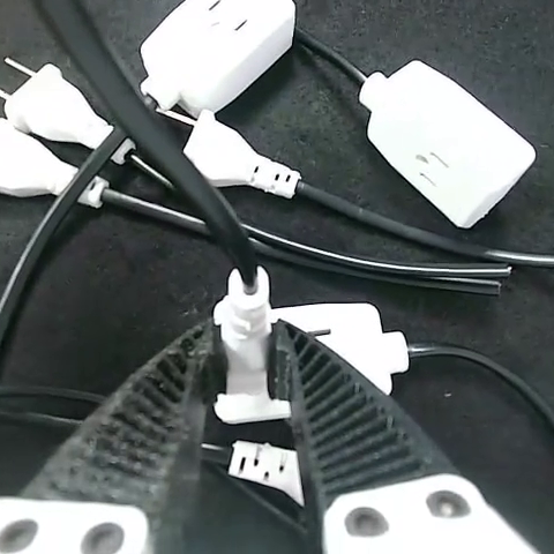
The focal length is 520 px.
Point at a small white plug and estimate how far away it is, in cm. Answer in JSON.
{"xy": [216, 147], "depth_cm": 16.7}
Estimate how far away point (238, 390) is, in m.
0.13
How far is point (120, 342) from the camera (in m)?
0.16
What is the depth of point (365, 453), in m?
0.09
